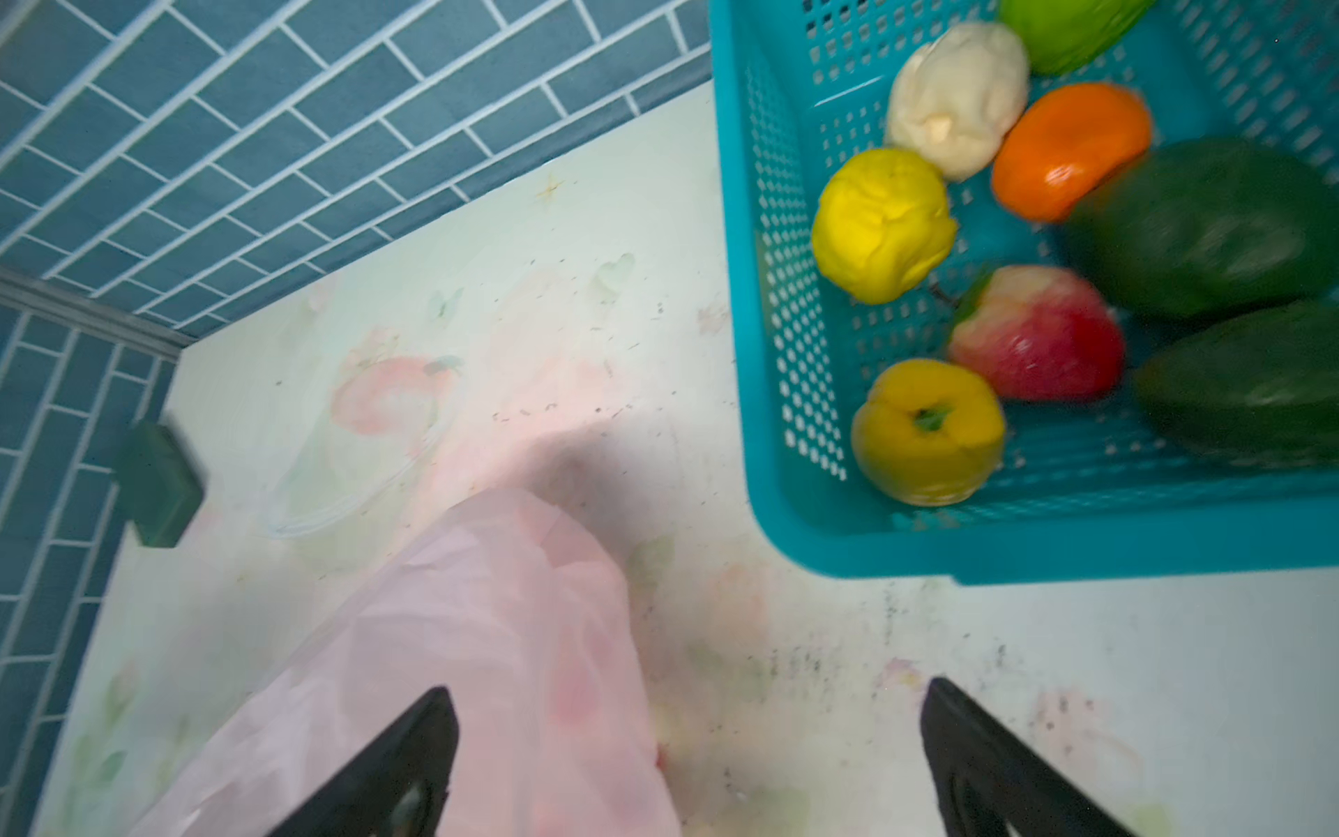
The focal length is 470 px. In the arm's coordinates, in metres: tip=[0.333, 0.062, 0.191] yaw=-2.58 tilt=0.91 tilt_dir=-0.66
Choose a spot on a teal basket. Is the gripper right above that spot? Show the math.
Teal basket: at (811, 358)
Going straight down, the gripper lands at: (816, 659)
Error right in the image ≈ 0.020 m
Error up in the image ≈ 0.137 m
Image right, in the arm's axes = (cos(yaw), sin(yaw)) = (cos(-2.58), sin(-2.58)) = (-0.846, -0.533)
Image up, in the arm's axes = (-sin(yaw), cos(yaw)) = (0.533, -0.846)
Move = error right * image right + error up * image up = 0.020 * (-0.846, -0.533) + 0.137 * (0.533, -0.846) = (0.056, -0.127) m
Goal = tip + move = (0.333, 0.062) + (0.056, -0.127) = (0.389, -0.065) m
Distance to move = sqrt(0.056^2 + (-0.127)^2) = 0.139 m
Lined up (within 0.02 m)? 0.139 >= 0.02, so no
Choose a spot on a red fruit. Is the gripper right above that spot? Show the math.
Red fruit: at (1039, 338)
Going straight down, the gripper lands at: (816, 659)
Error right in the image ≈ 0.117 m
Error up in the image ≈ 0.124 m
Image right, in the arm's axes = (cos(yaw), sin(yaw)) = (cos(-2.58), sin(-2.58)) = (-0.846, -0.533)
Image up, in the arm's axes = (-sin(yaw), cos(yaw)) = (0.533, -0.846)
Move = error right * image right + error up * image up = 0.117 * (-0.846, -0.533) + 0.124 * (0.533, -0.846) = (-0.033, -0.167) m
Goal = tip + move = (0.333, 0.062) + (-0.033, -0.167) = (0.300, -0.105) m
Distance to move = sqrt((-0.033)^2 + (-0.167)^2) = 0.170 m
Lined up (within 0.02 m)? 0.170 >= 0.02, so no
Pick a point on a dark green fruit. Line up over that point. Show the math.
Dark green fruit: at (1238, 390)
Going straight down, the gripper lands at: (816, 659)
Error right in the image ≈ 0.168 m
Error up in the image ≈ 0.089 m
Image right, in the arm's axes = (cos(yaw), sin(yaw)) = (cos(-2.58), sin(-2.58)) = (-0.846, -0.533)
Image up, in the arm's axes = (-sin(yaw), cos(yaw)) = (0.533, -0.846)
Move = error right * image right + error up * image up = 0.168 * (-0.846, -0.533) + 0.089 * (0.533, -0.846) = (-0.095, -0.165) m
Goal = tip + move = (0.333, 0.062) + (-0.095, -0.165) = (0.238, -0.103) m
Distance to move = sqrt((-0.095)^2 + (-0.165)^2) = 0.190 m
Lined up before the move (within 0.02 m)? 0.190 >= 0.02, so no
